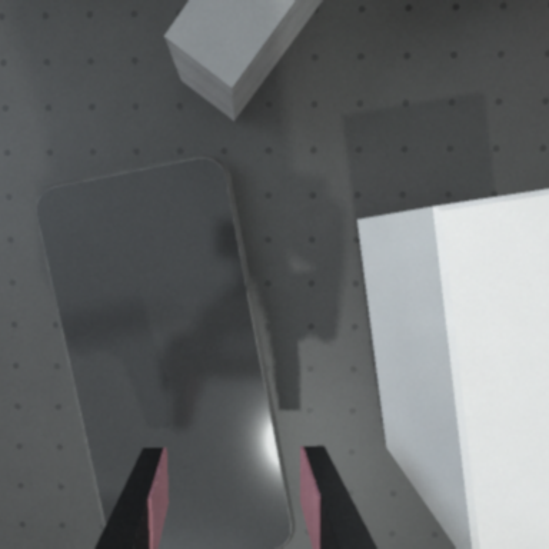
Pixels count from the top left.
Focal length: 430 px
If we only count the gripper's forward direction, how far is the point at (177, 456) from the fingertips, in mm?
26 millimeters.
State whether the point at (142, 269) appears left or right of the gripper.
Left.
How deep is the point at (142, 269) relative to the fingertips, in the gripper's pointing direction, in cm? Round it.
3 centimeters.
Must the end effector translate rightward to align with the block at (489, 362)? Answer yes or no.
Yes.
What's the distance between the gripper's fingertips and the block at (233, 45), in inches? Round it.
5 inches.
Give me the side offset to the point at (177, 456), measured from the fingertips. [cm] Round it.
Left by 2 centimeters.
